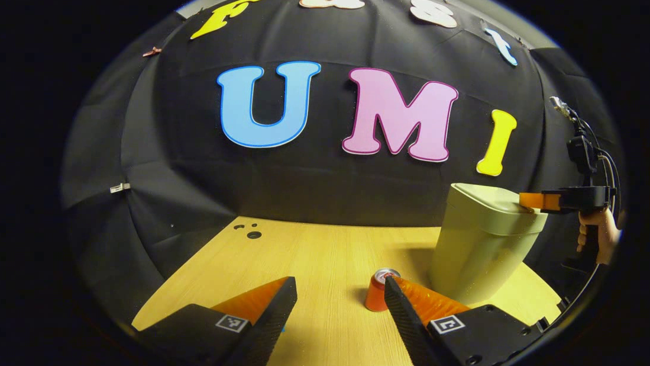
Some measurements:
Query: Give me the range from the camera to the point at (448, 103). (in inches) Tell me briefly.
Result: Measured from the camera, the point at (448, 103) is 17.8 inches away.
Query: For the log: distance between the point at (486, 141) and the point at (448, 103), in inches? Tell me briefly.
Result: Between the point at (486, 141) and the point at (448, 103), the distance is 8.0 inches.
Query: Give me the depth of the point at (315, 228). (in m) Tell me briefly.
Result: Relative to the camera, the point at (315, 228) sits at a depth of 0.671 metres.
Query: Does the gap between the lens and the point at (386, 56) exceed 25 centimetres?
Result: yes
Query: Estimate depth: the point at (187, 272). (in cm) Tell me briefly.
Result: In camera coordinates, the point at (187, 272) has a depth of 35.1 centimetres.
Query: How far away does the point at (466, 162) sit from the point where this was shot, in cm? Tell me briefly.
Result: The camera sees the point at (466, 162) at a depth of 50.1 centimetres.
